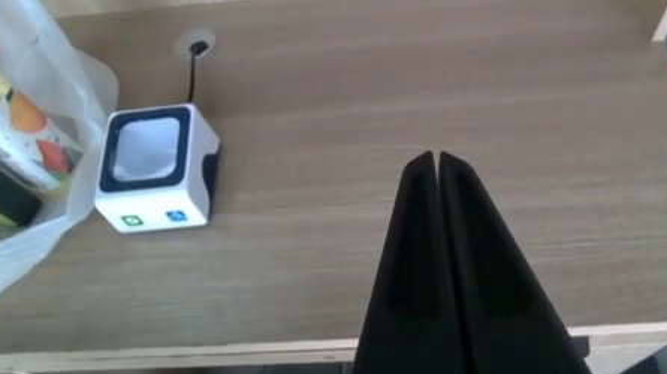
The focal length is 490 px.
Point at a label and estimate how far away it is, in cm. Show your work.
Pixel: (17, 135)
Edge pixels: (0, 164), (39, 110)
Size in the image = √((39 - 0)² + (164 - 110)²) = 67 px
True size ≈ 6.4 cm
Depth = focal length · true size / size in the image = 490 · 6.4 / 67 = 46.8 cm
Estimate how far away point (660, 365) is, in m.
1.070
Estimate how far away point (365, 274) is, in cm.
45.6
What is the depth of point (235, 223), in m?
0.497
